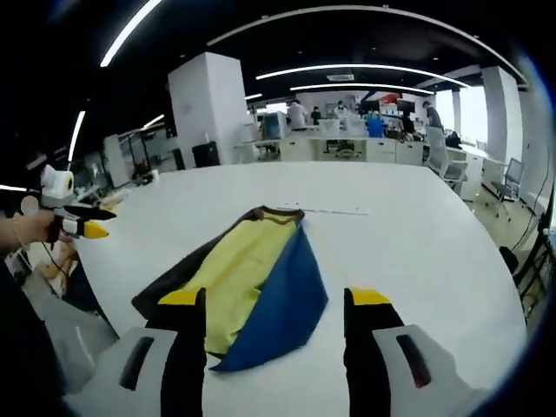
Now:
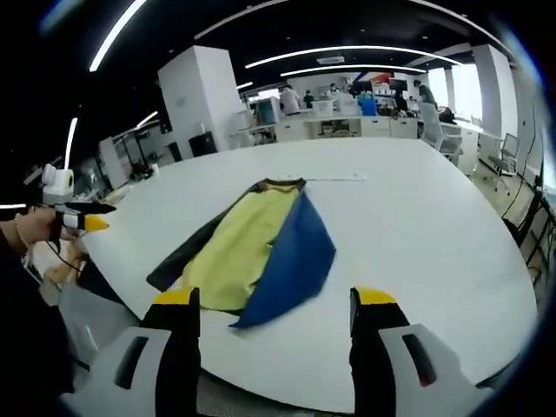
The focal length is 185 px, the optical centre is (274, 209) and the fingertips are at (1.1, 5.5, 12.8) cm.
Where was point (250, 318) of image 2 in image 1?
[233, 364]
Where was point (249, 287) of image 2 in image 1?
[231, 336]
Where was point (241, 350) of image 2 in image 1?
[225, 393]
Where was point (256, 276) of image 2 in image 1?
[240, 324]
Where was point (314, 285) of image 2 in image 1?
[302, 337]
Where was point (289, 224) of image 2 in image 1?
[282, 263]
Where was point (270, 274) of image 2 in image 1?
[257, 318]
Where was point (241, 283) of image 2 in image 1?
[224, 330]
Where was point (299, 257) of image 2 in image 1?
[288, 304]
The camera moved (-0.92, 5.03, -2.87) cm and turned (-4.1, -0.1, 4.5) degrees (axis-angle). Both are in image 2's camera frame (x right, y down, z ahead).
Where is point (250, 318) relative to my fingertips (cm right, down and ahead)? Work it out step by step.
Same point in image 1: (233, 364)
Lens distortion: too large to triangulate
Estimated depth ≈ 21.7 cm
Right of the camera ≈ -3.2 cm
Down from the camera ≈ 14.8 cm
Offset = (right, down, depth) − fingertips = (-3.2, 14.8, 21.7) − (1.1, 5.5, 12.8) = (-4.3, 9.3, 8.9) cm
Between the fingers? no
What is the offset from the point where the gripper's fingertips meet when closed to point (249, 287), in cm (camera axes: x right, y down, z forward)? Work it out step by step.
Same point in image 1: (231, 336)
Lens distortion: too large to triangulate
Estimated depth ≈ 24.5 cm
Right of the camera ≈ -3.5 cm
Down from the camera ≈ 11.1 cm
Offset = (right, down, depth) − fingertips = (-3.5, 11.1, 24.5) − (1.1, 5.5, 12.8) = (-4.6, 5.6, 11.7) cm
Between the fingers? no
